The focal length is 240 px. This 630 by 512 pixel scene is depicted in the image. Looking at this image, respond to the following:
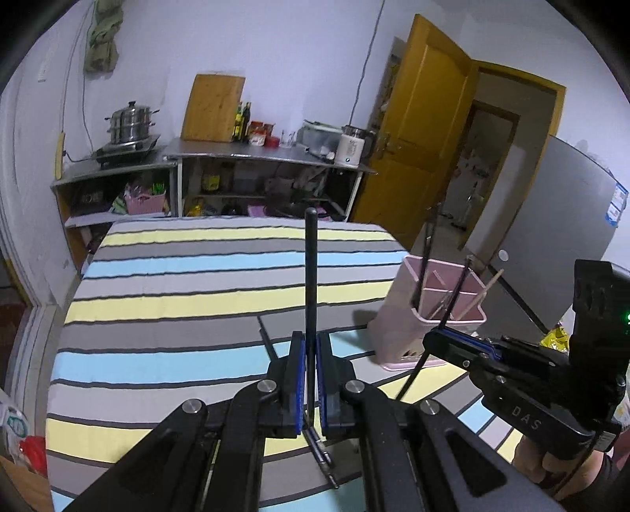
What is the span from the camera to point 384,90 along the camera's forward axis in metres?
1.393

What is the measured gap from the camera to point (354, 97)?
138.4cm

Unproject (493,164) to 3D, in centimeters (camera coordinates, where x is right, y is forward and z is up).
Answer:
(277.4, 263.4, 169.1)

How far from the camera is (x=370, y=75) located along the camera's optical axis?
1.285 m

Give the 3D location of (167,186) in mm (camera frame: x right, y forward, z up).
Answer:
(-714, 989, 437)

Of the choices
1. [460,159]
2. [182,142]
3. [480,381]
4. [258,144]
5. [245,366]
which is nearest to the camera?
[480,381]

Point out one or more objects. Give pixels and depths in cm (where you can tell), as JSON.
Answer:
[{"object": "striped tablecloth", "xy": [197, 307], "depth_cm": 33.5}, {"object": "black chopstick", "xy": [311, 276], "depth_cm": 9.9}, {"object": "metal counter", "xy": [268, 152], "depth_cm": 117.0}, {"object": "pink utensil holder", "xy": [394, 315], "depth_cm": 32.1}, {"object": "grey fridge", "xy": [559, 205]}, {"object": "open wooden door", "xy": [425, 130], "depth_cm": 136.1}]

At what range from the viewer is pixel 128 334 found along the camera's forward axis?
25.9cm

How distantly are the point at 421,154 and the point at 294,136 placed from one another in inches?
36.54

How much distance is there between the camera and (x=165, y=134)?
110.6 cm

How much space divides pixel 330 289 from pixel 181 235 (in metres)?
0.333

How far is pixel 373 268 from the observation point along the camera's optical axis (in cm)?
53.2

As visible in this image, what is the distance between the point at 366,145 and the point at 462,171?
278.0 centimetres

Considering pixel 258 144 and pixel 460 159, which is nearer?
pixel 258 144

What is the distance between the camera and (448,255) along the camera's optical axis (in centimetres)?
250.5

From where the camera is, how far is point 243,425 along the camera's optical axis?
60mm

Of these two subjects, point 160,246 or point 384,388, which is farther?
point 160,246

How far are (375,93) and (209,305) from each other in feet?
6.143
